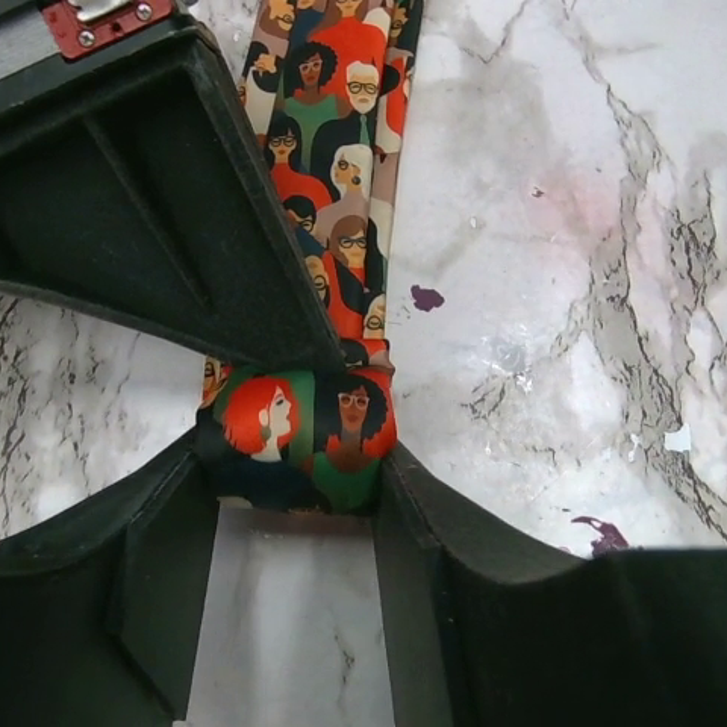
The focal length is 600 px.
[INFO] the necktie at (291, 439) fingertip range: 2 cm
